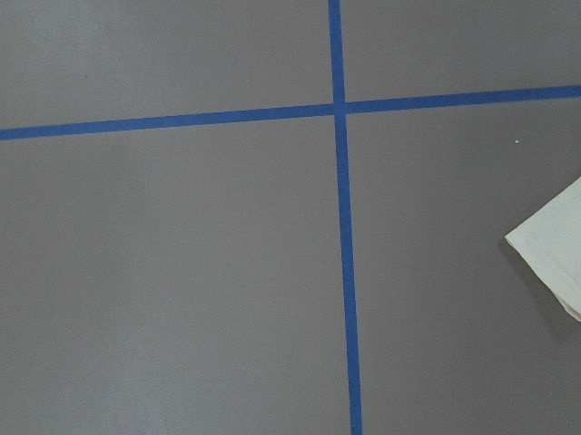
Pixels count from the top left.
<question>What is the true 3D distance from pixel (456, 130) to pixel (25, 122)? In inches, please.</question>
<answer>15.0 inches.</answer>
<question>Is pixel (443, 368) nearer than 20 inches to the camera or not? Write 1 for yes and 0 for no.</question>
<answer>1</answer>
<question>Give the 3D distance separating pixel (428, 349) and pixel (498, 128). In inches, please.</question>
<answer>7.6 inches.</answer>
